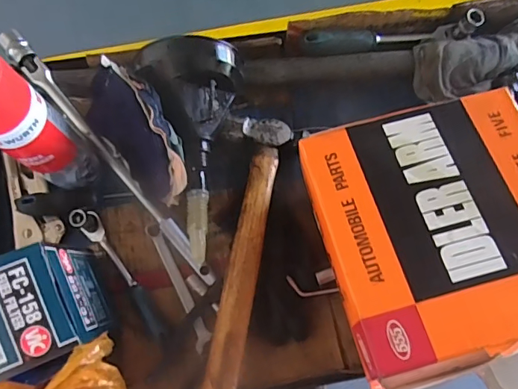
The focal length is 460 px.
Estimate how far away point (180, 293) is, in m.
0.56
